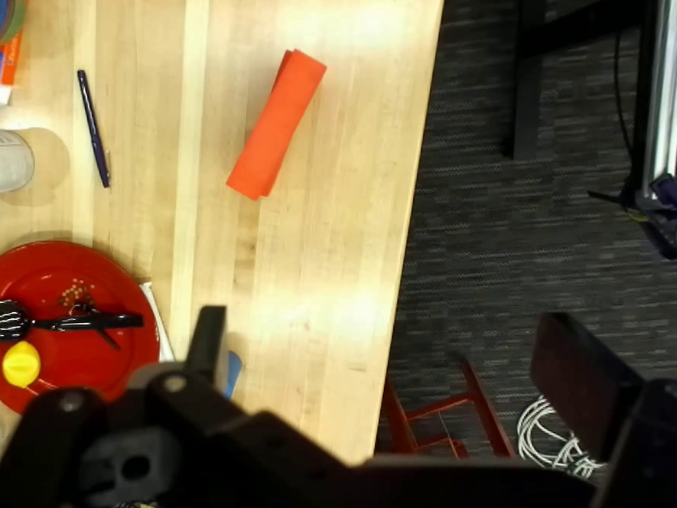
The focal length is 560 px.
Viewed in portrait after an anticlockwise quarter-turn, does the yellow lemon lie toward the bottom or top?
bottom
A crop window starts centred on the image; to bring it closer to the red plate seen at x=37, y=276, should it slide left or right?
left
